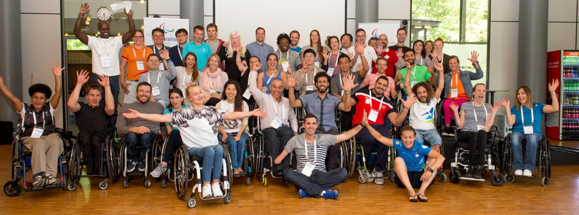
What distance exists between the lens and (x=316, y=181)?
4309 mm

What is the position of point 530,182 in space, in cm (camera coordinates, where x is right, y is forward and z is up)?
(267, 496, -83)

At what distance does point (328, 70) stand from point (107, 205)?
3383 millimetres

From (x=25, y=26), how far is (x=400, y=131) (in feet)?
22.6

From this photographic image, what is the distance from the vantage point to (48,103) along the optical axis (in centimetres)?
466

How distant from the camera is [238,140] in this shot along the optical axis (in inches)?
183

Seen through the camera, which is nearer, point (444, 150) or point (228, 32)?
point (444, 150)

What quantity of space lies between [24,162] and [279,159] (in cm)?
246

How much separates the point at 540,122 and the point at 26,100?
8147mm

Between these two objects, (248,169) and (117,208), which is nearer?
(117,208)

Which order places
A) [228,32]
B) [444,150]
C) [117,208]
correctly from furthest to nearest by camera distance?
[228,32] > [444,150] > [117,208]

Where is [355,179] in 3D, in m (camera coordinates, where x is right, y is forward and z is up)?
(0.75, 5.06, -0.81)

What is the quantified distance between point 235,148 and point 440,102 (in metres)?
2.81

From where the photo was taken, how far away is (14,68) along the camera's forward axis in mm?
7711

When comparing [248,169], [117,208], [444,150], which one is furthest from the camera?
[444,150]

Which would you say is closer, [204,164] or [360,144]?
[204,164]

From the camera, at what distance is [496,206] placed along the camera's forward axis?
395cm

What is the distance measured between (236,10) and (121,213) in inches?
208

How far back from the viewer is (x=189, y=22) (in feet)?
25.4

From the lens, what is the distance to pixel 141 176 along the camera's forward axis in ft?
15.3

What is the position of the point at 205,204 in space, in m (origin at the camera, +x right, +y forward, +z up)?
(-0.74, 3.96, -0.86)

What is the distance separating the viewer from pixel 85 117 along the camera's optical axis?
4.69 meters

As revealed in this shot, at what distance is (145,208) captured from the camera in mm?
3834
